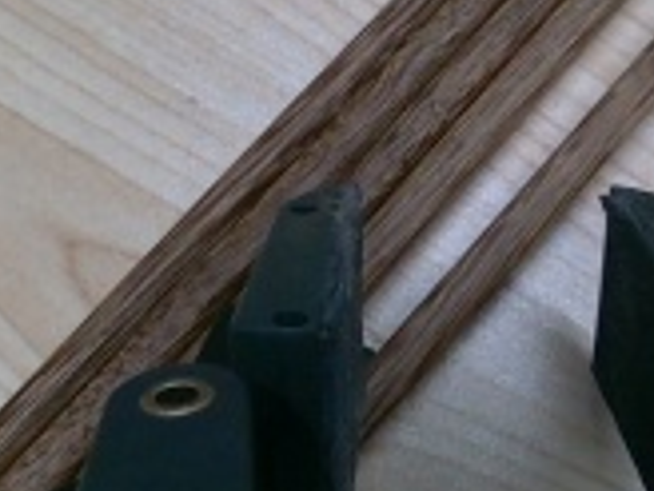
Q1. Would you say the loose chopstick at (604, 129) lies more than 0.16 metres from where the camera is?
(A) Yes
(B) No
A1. B

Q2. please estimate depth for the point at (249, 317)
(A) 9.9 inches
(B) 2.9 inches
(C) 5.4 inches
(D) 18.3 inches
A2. B

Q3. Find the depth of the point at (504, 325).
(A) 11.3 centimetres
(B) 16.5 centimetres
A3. A

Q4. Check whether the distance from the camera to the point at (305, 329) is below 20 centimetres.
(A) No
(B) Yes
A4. B

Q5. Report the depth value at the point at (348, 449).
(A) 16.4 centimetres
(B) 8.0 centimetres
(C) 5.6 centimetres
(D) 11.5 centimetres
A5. B

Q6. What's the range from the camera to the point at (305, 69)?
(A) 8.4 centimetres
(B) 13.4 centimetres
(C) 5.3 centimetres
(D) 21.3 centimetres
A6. B

